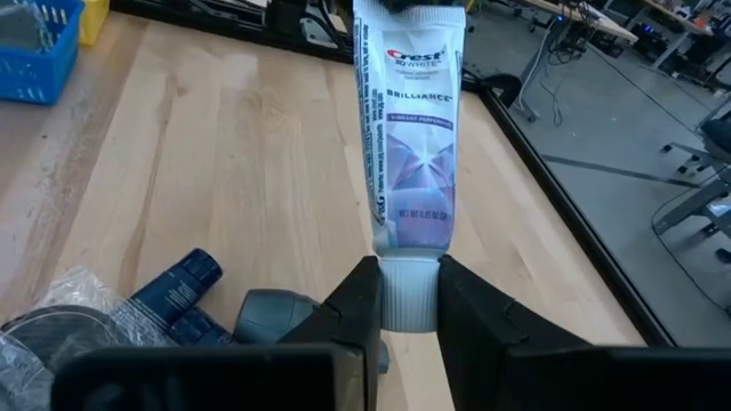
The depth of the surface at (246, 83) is 46.1 centimeters.
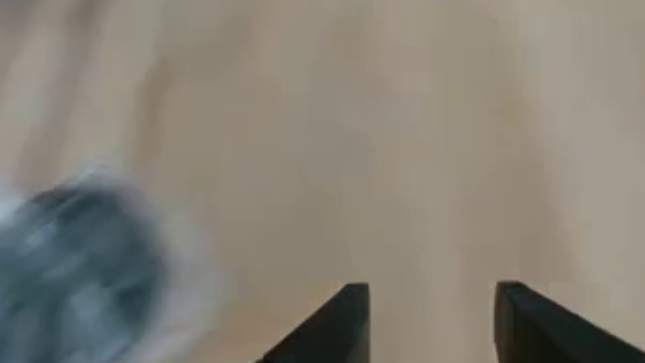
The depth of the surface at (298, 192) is 27.7 centimeters.
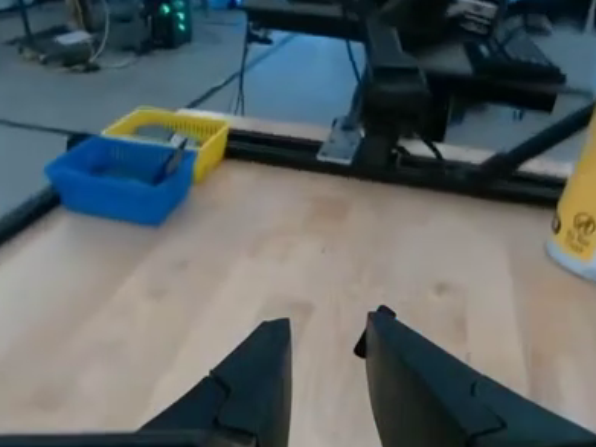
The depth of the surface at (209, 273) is 50.2 centimeters.
